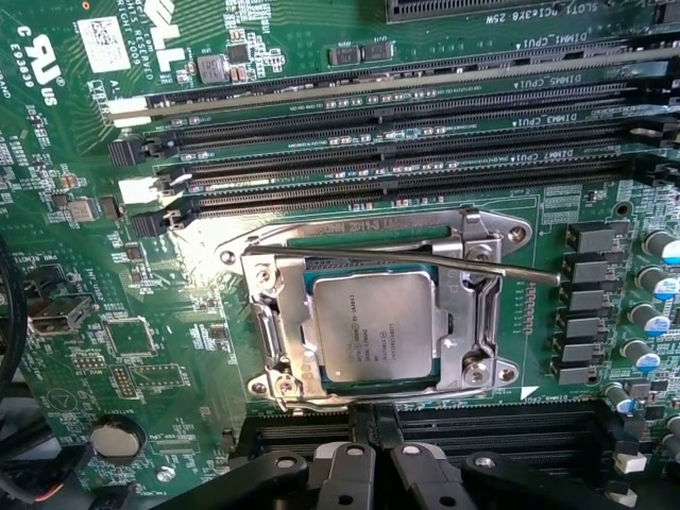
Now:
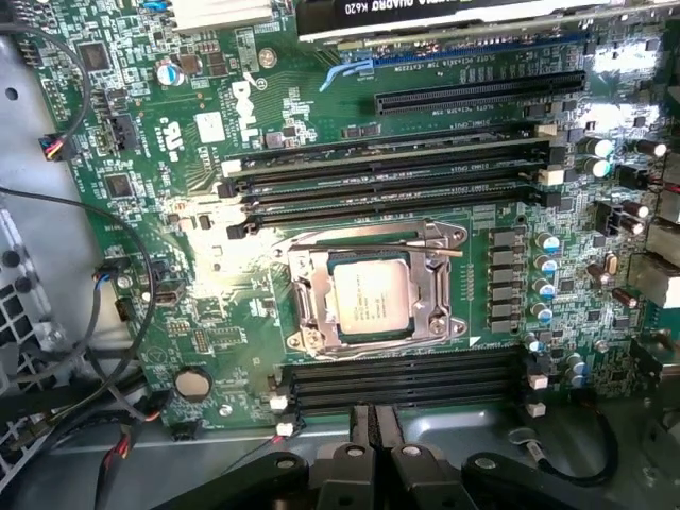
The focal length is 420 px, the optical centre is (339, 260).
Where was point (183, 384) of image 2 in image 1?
[101, 441]
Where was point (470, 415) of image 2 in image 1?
hidden
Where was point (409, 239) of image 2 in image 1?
[437, 240]
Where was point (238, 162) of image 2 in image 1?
[142, 103]
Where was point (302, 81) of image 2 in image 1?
out of view
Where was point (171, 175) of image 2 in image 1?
[49, 129]
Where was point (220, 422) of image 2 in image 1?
[160, 488]
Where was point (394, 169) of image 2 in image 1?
[416, 121]
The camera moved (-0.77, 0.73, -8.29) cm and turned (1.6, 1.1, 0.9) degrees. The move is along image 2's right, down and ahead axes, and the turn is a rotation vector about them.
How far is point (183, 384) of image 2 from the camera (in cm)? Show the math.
Same point in image 1: (101, 441)
Lens distortion: small
With the camera's turn undone = (101, 441) rotated by (-1.6, -1.1, -0.9) degrees = (90, 461)
Shift in x = 90 - 183 = -93 px
Pixels from centre = 90 - 339 = -249 px
Depth = (focal length * move right - pixels from centre * move ahead) / shift = (420 * (-0.77) - (-249) * (-8.29)) / (-93) = (-323.4 - 2064.21) / (-93) = -2387.61 / (-93) = 25.7 cm
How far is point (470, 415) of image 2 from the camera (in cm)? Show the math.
Same point in image 1: hidden, so can't triangulate
Depth: about 26.5 cm
